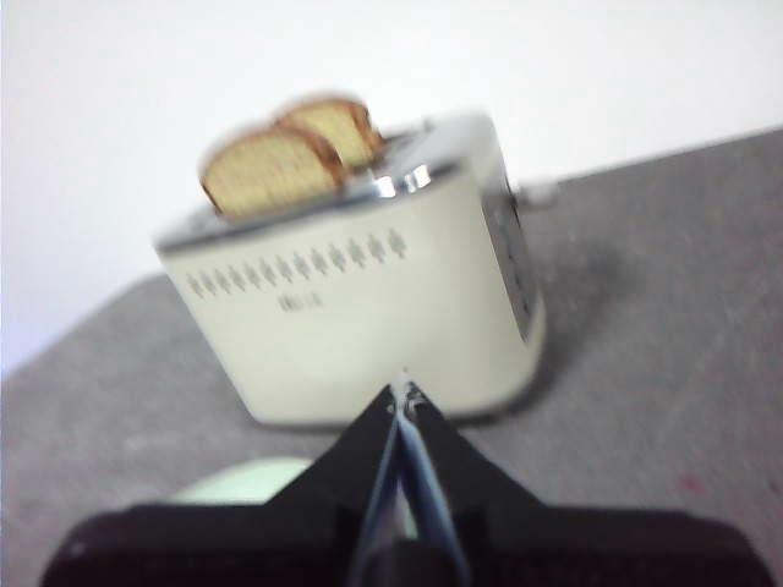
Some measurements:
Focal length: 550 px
How do I reposition the tool tip sideways and up or down so it's aimed at the bread at (278, 165)?
left 76 mm; up 21 mm
How far do I shift left or right to line up with the boxy cream toaster?
left 8 mm
How far in front of the tool tip does the bread at (278, 165) sit along the gripper's axis, ignoring sideways offset?
234 mm
